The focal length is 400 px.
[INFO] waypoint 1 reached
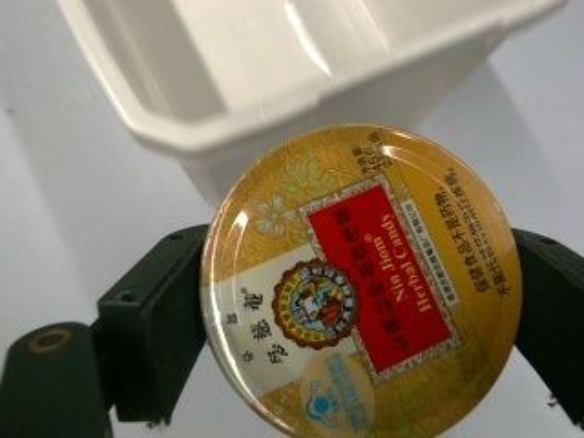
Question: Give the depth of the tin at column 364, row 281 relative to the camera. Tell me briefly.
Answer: The camera is 7.9 cm from the tin at column 364, row 281.

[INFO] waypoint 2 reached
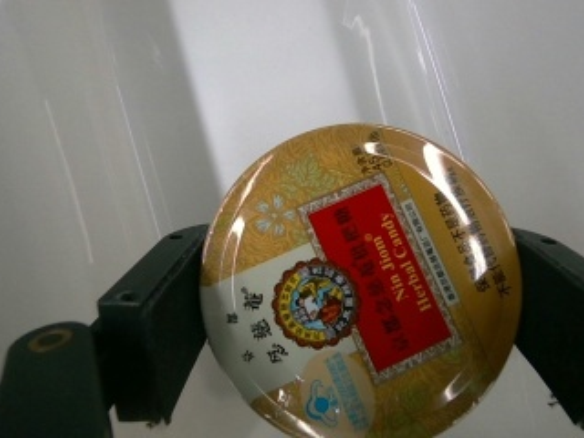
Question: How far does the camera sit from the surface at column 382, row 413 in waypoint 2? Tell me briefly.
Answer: Roughly 7.7 cm.

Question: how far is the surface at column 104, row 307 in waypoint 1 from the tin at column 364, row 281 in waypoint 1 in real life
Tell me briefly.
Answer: I'd say 4.6 cm.

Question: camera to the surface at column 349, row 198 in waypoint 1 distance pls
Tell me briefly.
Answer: 8.1 cm.

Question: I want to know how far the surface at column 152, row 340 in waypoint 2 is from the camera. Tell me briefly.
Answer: Estimated at 6.7 cm.

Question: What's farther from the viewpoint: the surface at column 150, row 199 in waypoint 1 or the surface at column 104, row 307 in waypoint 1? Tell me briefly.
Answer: The farther one is the surface at column 150, row 199 in waypoint 1.

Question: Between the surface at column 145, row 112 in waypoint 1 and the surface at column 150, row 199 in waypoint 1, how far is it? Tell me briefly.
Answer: It's about 5.6 cm.

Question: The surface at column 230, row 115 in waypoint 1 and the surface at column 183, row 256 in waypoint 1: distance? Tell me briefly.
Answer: Around 18.0 cm, point to point.

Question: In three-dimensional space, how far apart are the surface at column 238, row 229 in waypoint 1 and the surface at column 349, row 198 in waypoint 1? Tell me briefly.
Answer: Approximately 2.3 cm.

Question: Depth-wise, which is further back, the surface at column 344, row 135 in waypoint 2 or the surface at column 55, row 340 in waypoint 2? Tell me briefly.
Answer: Farther: the surface at column 344, row 135 in waypoint 2

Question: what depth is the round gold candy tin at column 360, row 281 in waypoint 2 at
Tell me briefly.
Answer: Its depth is about 8.0 cm.

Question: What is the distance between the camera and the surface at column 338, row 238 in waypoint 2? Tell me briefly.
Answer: Maybe 8.1 cm.

